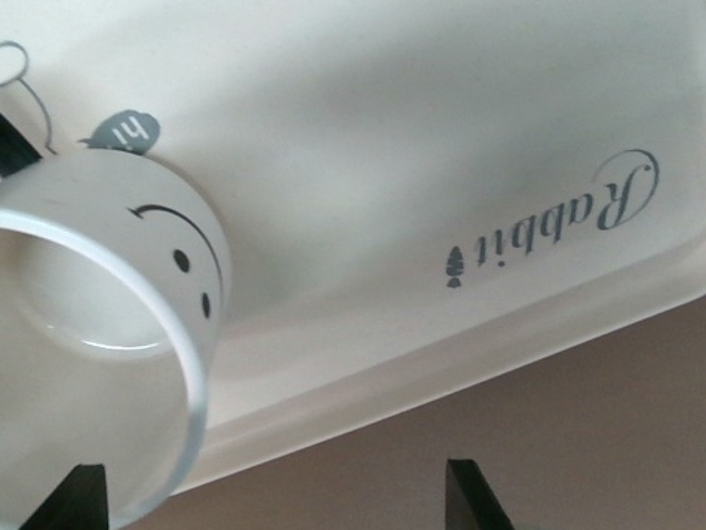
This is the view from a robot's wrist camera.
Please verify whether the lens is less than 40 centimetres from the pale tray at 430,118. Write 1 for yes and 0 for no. 1
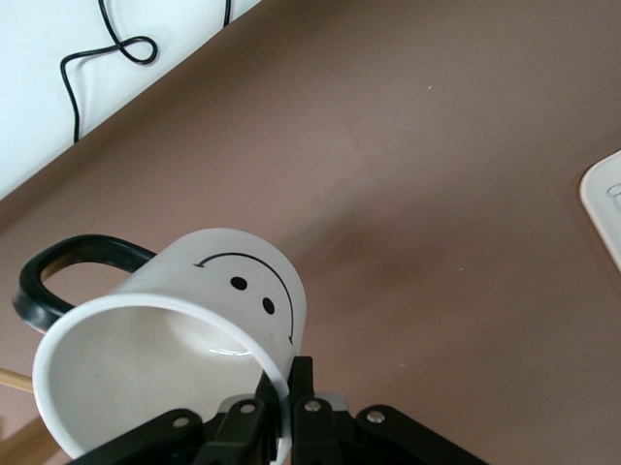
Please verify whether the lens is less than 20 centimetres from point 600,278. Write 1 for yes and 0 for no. 0
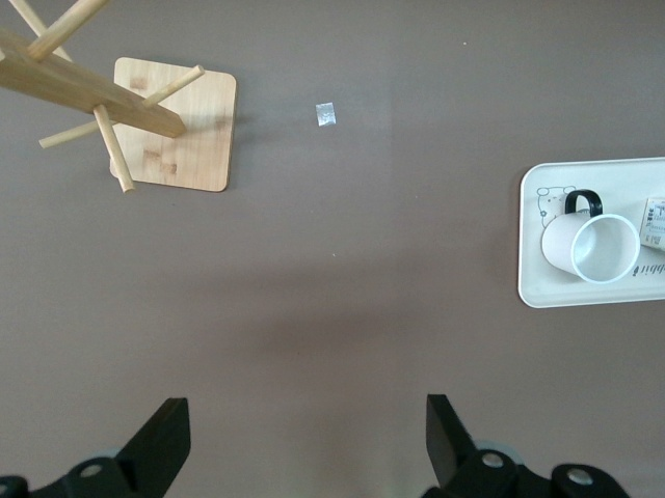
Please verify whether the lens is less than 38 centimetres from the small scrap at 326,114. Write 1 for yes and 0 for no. 0
